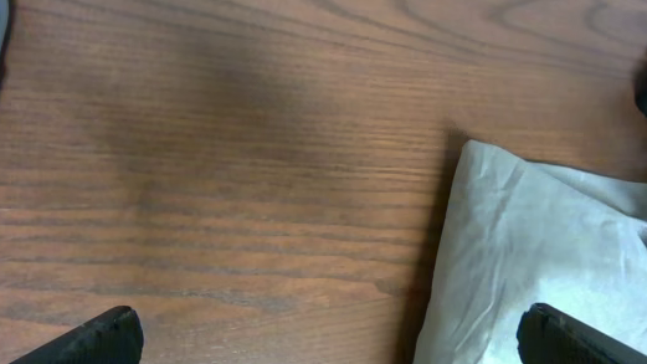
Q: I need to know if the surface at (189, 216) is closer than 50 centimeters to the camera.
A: yes
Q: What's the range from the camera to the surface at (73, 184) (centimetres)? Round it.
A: About 23 centimeters from the camera.
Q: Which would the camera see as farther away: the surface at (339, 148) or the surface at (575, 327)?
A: The farther one is the surface at (339, 148).
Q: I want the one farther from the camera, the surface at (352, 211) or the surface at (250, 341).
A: The surface at (352, 211) is farther.
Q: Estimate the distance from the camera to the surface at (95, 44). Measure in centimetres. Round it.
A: Around 26 centimeters.
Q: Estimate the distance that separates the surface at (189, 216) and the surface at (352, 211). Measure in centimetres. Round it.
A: About 11 centimeters, straight-line.
